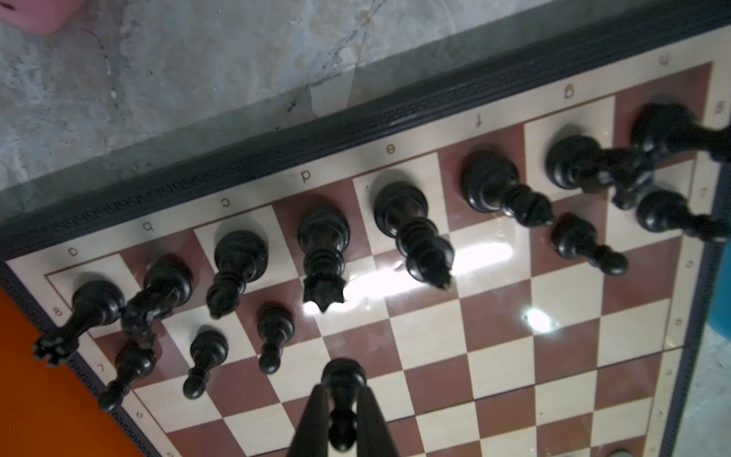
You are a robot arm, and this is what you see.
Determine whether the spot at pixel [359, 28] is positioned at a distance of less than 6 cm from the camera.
no
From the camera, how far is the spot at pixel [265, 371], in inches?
Roughly 4.4 in from the viewpoint.
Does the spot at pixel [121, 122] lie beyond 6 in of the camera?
no
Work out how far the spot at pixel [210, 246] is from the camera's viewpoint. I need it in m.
Close to 0.114 m.
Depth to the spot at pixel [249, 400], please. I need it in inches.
I'd estimate 5.8 in.
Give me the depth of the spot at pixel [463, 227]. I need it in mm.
124 mm or so.
